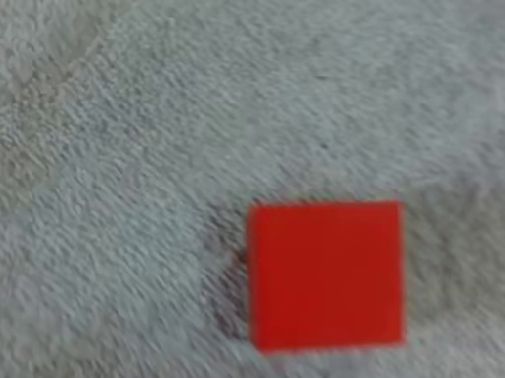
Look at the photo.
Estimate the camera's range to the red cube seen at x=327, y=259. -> approximately 19.9 cm
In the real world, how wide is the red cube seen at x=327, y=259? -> approximately 3.7 cm
